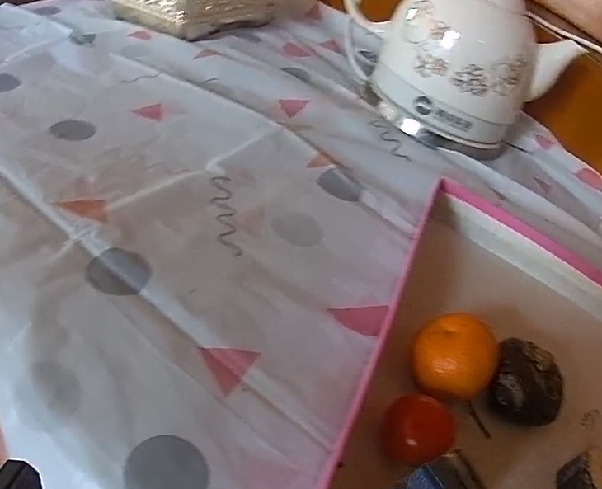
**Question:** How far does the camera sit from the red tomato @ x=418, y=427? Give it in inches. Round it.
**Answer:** 7 in, roughly.

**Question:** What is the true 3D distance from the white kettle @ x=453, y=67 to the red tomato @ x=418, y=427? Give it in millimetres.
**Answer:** Looks like 334 mm.

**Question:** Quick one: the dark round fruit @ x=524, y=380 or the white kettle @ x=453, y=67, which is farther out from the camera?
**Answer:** The white kettle, by depth.

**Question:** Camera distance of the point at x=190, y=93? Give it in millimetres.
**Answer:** The depth is 386 mm.

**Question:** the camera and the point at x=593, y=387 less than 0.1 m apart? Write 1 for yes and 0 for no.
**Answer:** 0

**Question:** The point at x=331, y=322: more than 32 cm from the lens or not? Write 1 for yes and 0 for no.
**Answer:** 0

